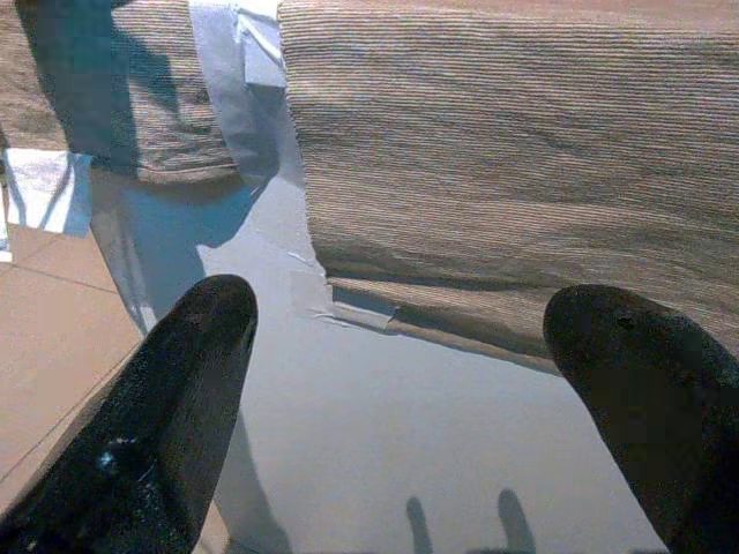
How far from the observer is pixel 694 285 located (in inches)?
8.15

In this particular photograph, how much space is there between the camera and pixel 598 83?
17.1 centimetres

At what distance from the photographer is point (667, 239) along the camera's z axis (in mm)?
198

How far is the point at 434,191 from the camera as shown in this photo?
0.220m

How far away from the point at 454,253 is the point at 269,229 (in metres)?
0.127

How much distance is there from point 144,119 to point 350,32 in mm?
128

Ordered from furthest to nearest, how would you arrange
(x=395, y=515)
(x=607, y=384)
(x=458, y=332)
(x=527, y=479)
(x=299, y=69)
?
(x=395, y=515) → (x=527, y=479) → (x=458, y=332) → (x=299, y=69) → (x=607, y=384)

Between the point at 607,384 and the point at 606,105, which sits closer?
the point at 607,384

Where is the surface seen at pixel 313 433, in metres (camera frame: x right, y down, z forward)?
(-0.054, 0.156, 0.449)

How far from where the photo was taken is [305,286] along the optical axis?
323mm

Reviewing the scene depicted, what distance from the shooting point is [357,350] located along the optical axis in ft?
1.138

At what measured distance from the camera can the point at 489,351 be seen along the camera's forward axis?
297 mm

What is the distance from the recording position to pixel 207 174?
270 millimetres

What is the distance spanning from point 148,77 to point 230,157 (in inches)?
2.16

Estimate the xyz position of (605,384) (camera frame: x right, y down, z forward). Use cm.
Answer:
(4.3, 2.1, 8.4)

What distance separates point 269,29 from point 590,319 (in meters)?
0.186

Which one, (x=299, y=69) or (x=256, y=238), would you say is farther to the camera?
(x=256, y=238)

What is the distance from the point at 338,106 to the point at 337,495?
0.455 m

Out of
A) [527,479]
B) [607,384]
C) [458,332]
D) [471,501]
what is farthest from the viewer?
[471,501]

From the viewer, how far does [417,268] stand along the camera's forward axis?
0.836ft

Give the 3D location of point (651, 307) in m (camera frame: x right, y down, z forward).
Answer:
(0.049, 0.006, 0.080)

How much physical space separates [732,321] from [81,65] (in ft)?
1.134

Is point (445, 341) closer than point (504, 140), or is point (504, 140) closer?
point (504, 140)
